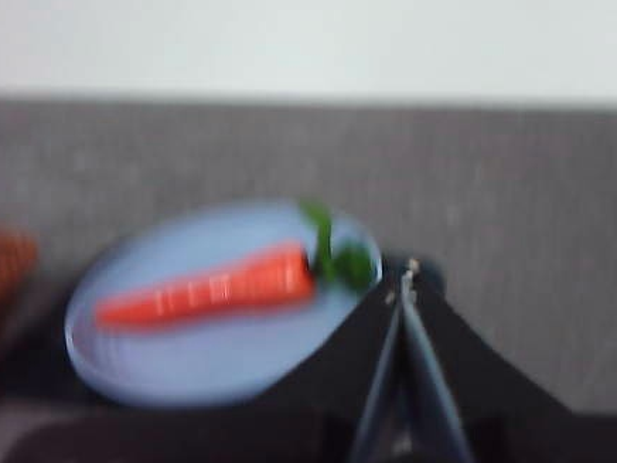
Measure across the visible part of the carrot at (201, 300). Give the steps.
Physical size ≈ 13.0 cm
Opposite edges: (113, 328), (309, 267)
Size in the image = √((309 − 113)² + (328 − 267)²) = 205 px
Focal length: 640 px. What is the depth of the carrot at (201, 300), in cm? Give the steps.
Distance = focal length × physical size / size in the image = 640 × 13.0 / 205 = 40.6 cm
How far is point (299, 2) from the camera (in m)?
0.790
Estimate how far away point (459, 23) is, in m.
0.765
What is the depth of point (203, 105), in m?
0.842
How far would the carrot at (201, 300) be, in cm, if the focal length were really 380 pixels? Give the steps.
Distance = focal length × physical size / size in the image = 380 × 13.0 / 205 = 24.1 cm
